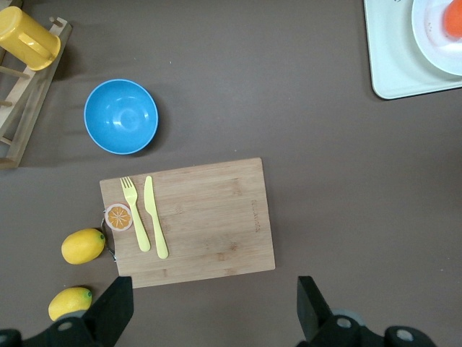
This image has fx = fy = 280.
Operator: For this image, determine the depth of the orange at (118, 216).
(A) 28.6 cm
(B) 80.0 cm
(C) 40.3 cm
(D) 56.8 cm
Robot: (D)
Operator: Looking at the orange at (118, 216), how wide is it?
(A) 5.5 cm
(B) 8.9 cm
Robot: (A)
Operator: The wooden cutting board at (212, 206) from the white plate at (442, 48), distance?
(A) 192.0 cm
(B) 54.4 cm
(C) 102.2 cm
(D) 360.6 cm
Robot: (B)
